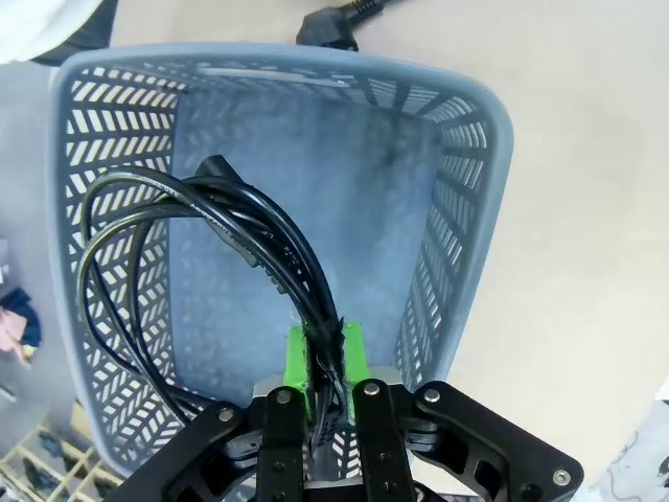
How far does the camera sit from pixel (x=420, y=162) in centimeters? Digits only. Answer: 25.3
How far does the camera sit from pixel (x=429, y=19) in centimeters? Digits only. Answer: 22.2
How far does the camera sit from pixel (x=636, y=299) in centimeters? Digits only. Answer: 25.8
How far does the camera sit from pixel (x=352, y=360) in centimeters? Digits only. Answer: 12.5
